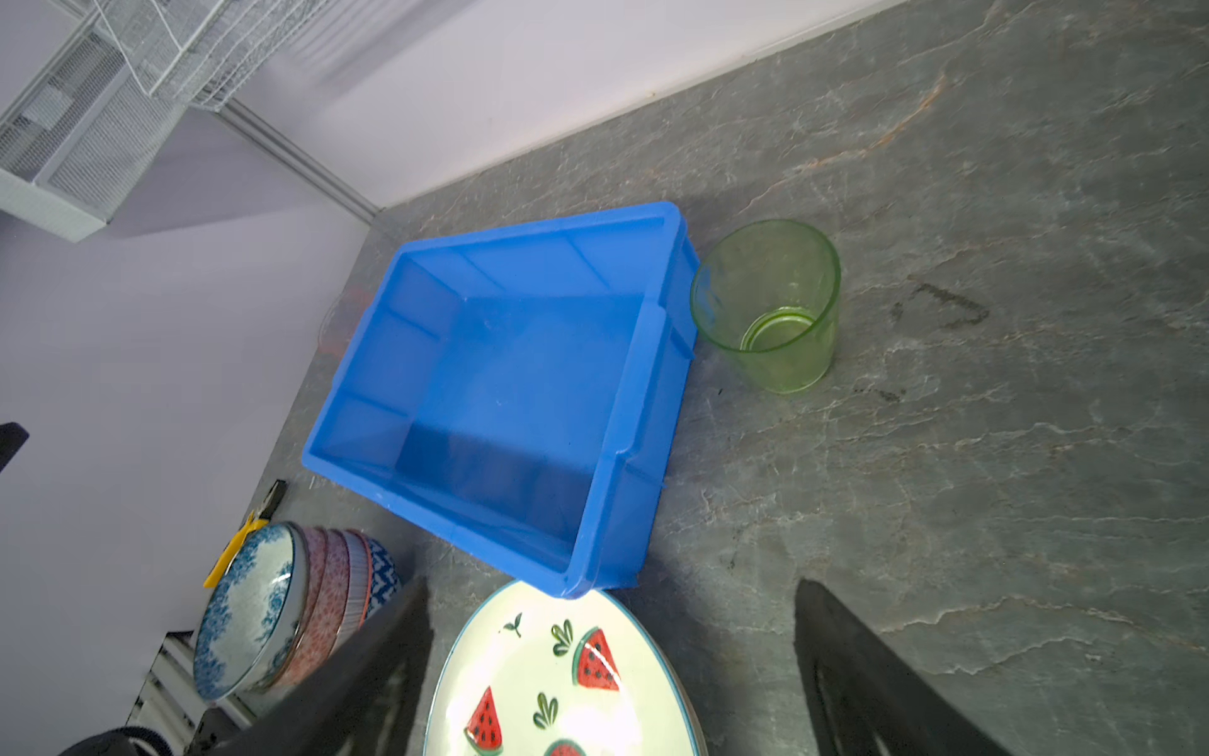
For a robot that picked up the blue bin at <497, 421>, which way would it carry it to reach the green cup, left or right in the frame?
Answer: right
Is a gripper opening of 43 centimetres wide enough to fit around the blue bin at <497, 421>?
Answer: yes
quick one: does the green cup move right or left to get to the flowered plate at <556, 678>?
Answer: left
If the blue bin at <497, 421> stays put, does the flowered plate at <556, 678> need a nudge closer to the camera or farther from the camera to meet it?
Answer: farther
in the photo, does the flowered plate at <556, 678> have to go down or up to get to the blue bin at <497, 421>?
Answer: up
